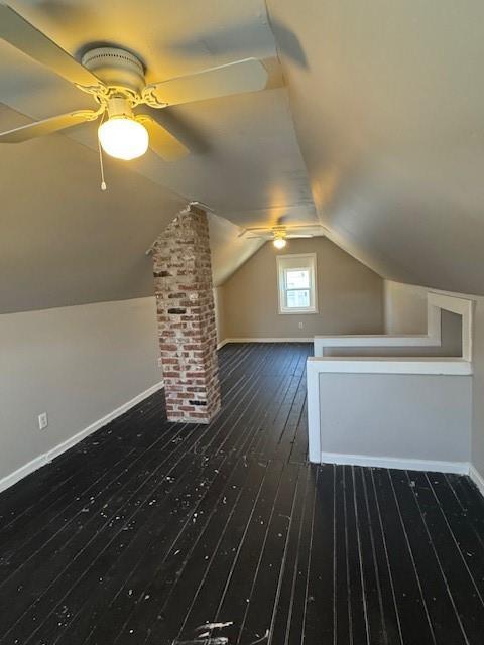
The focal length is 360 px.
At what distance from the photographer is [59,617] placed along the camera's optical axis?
1631mm

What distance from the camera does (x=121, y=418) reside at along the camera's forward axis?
3.93 metres

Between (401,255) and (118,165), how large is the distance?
6.66 ft

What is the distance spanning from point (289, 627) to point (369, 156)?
1942mm

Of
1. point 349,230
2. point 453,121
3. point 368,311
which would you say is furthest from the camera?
point 368,311

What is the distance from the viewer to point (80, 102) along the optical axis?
153cm

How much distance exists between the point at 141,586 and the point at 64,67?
220 cm

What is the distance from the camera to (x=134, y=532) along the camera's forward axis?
7.04 ft

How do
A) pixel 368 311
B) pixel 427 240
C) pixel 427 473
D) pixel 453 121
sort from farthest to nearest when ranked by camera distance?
pixel 368 311 → pixel 427 473 → pixel 427 240 → pixel 453 121

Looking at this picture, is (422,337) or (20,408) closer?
(20,408)

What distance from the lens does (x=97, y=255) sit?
9.89ft

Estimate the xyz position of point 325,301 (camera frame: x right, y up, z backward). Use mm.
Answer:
(1759, 437, -7512)

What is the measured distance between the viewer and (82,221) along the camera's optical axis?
2.50 metres

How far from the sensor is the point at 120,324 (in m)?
4.09

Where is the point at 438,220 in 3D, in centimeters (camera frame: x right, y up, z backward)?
(79, 41, -144)

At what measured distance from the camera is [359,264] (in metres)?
7.25

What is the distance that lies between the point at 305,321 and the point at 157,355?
12.3 ft

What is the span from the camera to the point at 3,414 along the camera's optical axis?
2668mm

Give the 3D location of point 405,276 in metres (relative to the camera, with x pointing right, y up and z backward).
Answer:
(1.60, 0.45, -3.47)

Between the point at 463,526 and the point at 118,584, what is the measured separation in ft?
6.29

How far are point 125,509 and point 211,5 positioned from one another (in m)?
2.63

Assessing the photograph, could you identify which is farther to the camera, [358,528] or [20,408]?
[20,408]
